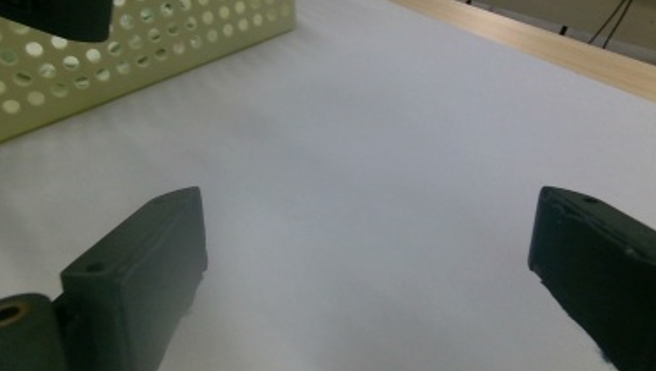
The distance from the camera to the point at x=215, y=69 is 33 cm.
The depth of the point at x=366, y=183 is 23 cm.
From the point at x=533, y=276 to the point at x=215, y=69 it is 28 cm.
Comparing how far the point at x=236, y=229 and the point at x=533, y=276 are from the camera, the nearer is the point at x=533, y=276.
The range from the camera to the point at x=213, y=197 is 23 cm.
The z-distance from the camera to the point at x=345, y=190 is 23 cm.
